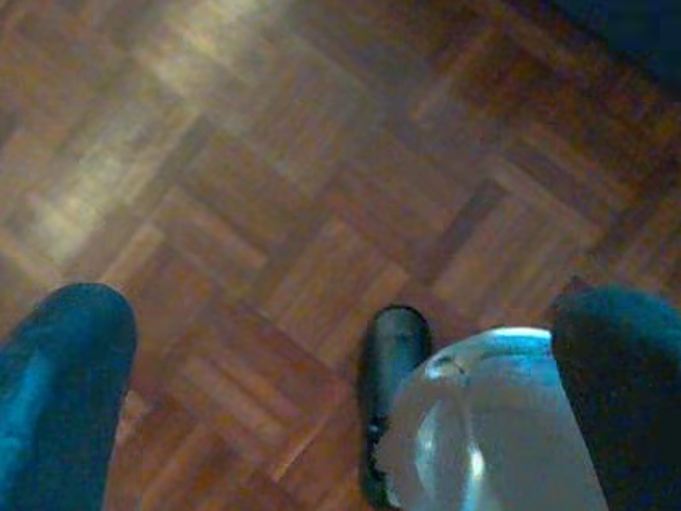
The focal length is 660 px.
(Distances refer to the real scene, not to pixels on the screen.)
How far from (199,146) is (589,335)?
607 millimetres

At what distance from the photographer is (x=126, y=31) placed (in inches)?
26.35

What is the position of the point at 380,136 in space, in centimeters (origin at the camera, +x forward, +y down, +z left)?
(66.2, -11.8, -3.9)

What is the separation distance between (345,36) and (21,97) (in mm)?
341

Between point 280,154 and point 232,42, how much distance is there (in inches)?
4.95

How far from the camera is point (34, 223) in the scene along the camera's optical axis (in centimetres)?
66.0

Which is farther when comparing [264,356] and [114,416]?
[264,356]

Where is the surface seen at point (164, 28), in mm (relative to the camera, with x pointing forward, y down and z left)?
(669, -233, 182)

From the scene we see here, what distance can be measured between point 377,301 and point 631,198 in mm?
269

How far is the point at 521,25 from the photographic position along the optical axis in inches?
26.14

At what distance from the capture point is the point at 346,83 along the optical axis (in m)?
0.664

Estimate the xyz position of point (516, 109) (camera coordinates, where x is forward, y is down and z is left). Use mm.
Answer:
(663, -144, -173)

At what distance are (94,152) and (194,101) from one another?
0.383ft

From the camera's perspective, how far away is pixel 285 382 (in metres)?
0.653

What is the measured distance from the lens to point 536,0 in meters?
0.664

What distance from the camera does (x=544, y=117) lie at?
0.662 m

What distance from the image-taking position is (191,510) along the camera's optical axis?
64.5cm

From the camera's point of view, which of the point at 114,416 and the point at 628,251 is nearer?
the point at 114,416

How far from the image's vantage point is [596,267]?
65.7 centimetres

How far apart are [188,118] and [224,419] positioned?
30.9 centimetres
